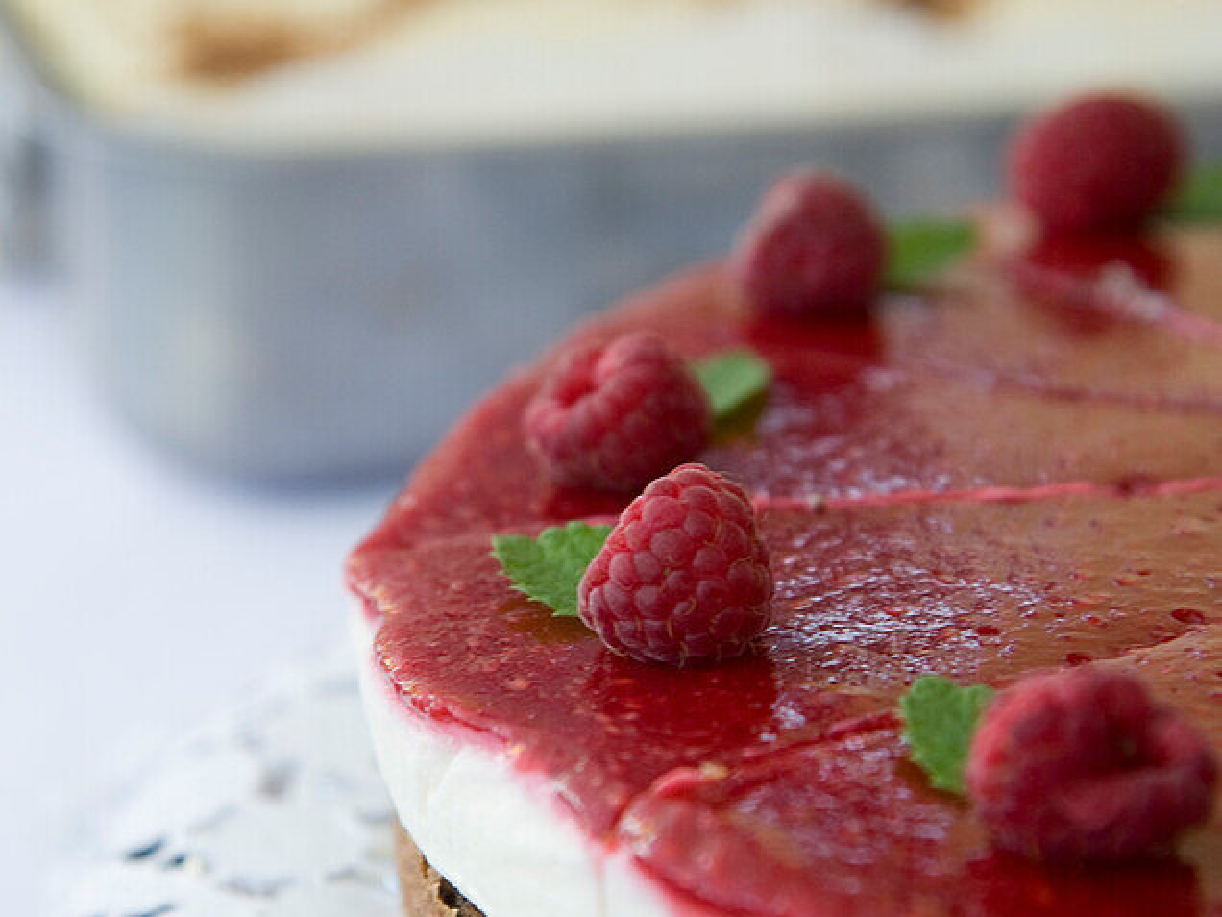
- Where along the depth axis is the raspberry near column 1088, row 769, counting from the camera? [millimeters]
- ~312 mm
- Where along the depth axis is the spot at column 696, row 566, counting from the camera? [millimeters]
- ~349 mm
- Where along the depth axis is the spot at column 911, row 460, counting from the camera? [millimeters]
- ~411 mm
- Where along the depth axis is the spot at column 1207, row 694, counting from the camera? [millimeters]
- ~343 mm
